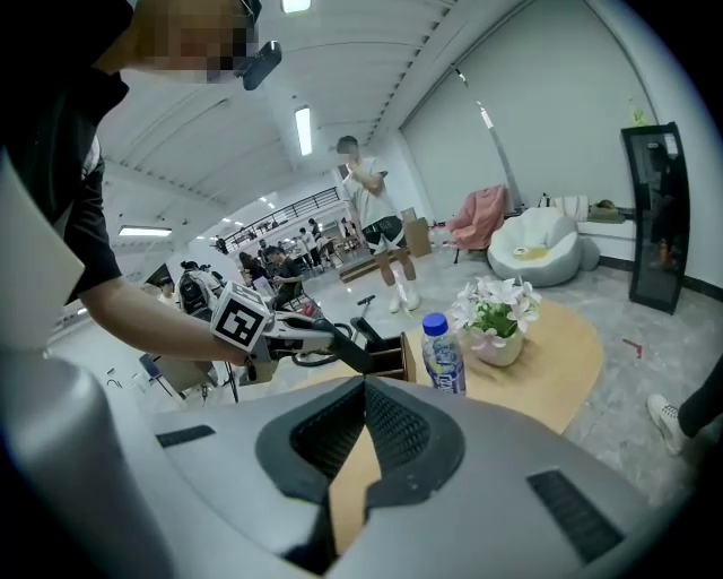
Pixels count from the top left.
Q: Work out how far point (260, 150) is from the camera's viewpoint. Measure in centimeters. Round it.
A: 208 cm.
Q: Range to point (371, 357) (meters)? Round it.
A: 0.35 m.
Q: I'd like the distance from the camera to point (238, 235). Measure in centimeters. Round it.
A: 387 cm.
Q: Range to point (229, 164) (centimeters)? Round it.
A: 197 cm.
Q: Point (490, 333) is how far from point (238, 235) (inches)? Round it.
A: 209 in.
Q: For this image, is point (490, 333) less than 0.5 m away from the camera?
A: Yes.
